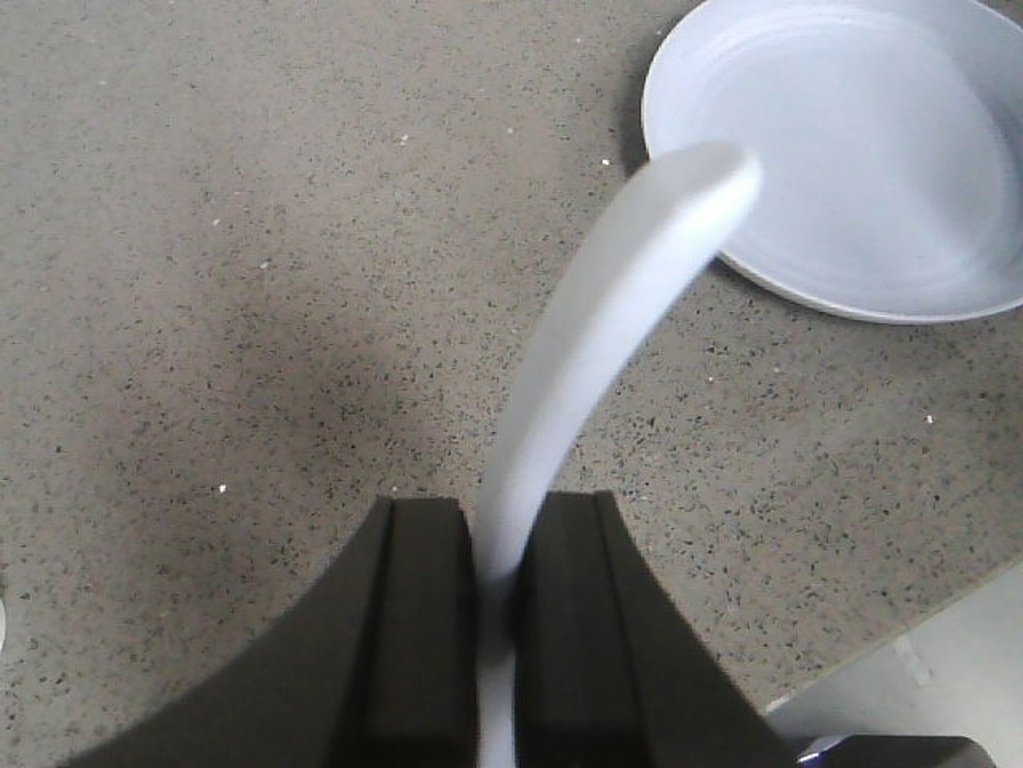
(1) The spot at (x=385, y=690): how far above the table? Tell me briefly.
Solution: Measured up from the table, the spot at (x=385, y=690) is at 249mm.
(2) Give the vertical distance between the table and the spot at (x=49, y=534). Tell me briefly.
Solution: Relative to the table, the height of the spot at (x=49, y=534) is 0mm.
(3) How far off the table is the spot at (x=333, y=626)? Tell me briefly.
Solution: The spot at (x=333, y=626) is 247mm above the table.
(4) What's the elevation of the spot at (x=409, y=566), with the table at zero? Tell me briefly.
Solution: The spot at (x=409, y=566) is 234mm above the table.
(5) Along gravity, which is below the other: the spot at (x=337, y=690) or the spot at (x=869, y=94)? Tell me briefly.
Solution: The one that's lower is the spot at (x=869, y=94).
